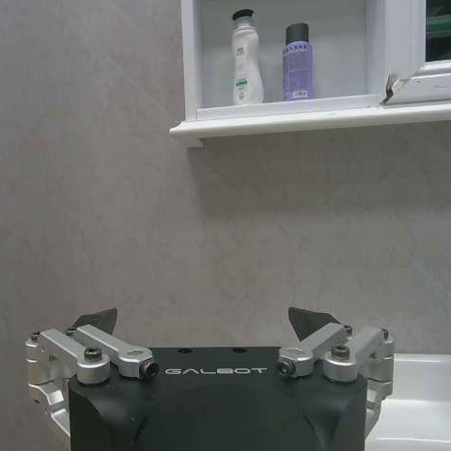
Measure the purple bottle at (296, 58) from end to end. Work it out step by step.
Real size ≈ 11.5 cm
Opposite edges: (295, 24), (298, 99)
Size in pixels = √((298 − 295)² + (99 − 24)²) = 75 px
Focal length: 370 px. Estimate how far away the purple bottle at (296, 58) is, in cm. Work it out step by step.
Depth = focal length × real size / size in pixels = 370 × 11.5 / 75 = 56.7 cm
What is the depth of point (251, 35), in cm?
55.5
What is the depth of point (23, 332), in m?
0.769
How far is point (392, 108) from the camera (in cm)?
49.2
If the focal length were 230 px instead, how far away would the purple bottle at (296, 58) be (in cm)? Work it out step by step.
Depth = focal length × real size / size in pixels = 230 × 11.5 / 75 = 35.3 cm
